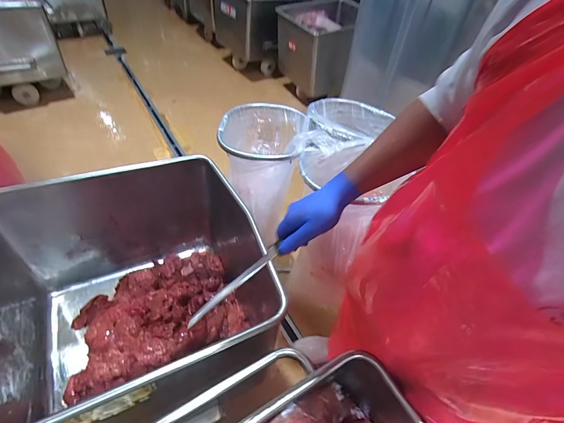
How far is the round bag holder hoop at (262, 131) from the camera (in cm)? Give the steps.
Edges: (220, 120), (306, 130)
True size ≈ 29.6 cm
Size in the image = √((306 − 220)² + (130 − 120)²) = 87 px
Focal length ≈ 310 px
Depth = focal length × true size / size in the image = 310 × 29.6 / 87 = 105.5 cm
